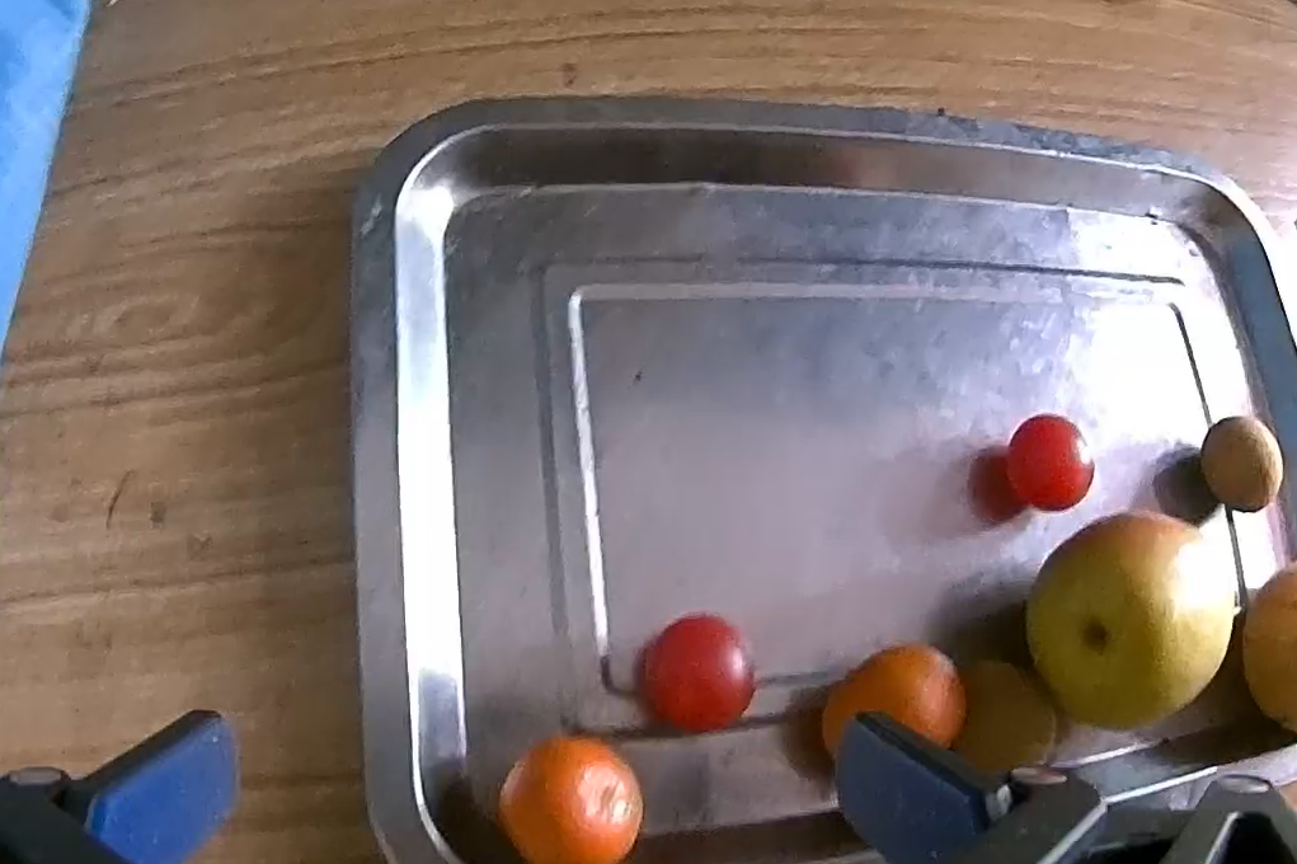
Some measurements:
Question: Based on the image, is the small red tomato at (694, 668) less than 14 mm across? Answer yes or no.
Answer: No

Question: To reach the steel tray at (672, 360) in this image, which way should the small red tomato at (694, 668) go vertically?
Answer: up

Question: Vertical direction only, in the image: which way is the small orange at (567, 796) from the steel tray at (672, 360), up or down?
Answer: down

